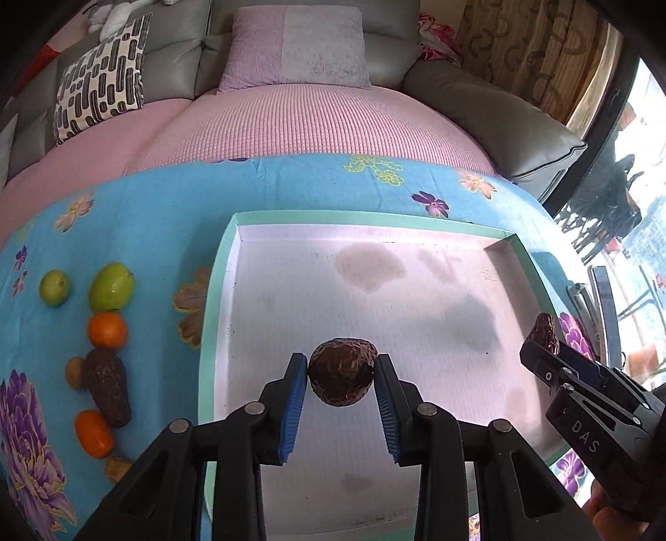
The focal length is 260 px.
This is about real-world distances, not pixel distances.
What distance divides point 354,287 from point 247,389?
10.8 cm

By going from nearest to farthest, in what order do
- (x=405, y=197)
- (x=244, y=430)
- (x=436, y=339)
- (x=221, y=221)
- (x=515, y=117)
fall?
(x=244, y=430), (x=436, y=339), (x=221, y=221), (x=405, y=197), (x=515, y=117)

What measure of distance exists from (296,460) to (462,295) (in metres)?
0.186

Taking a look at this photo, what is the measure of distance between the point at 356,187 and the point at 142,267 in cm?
23.5

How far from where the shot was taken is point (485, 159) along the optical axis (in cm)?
42.3

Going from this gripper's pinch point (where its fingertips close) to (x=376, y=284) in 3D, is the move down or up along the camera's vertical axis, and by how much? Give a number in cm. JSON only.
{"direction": "up", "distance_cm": 4.2}

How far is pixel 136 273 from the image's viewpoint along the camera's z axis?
17.7 cm

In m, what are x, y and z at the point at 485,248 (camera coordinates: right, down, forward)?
(0.164, -0.050, 0.247)

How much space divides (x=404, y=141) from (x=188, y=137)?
14.48 inches

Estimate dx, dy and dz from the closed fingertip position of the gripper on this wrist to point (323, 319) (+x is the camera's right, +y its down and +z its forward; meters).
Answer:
(-0.009, -0.016, 0.048)

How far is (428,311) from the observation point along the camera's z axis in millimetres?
195

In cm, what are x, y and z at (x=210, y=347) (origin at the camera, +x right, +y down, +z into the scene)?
(-7.3, 3.1, 13.3)

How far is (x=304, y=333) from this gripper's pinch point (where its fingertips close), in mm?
47

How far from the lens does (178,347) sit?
15.5cm

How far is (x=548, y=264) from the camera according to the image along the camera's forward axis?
26.1 cm

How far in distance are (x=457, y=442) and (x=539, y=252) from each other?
33.7 centimetres

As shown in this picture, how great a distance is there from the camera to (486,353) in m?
0.182

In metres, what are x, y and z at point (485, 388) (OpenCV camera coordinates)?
(0.116, 0.074, 0.166)

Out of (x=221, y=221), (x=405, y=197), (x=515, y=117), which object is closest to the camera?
(x=221, y=221)

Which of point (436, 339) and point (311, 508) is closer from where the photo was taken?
point (311, 508)

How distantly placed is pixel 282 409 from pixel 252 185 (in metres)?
0.241

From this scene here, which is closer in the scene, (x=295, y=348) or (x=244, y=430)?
(x=244, y=430)

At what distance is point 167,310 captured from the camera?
0.551ft

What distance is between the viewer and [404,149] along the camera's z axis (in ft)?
1.194

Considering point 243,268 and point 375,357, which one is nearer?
point 375,357

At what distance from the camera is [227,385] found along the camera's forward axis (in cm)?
14.4

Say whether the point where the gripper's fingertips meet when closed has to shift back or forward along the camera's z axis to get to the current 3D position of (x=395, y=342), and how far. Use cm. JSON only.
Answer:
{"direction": "forward", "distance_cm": 4.7}
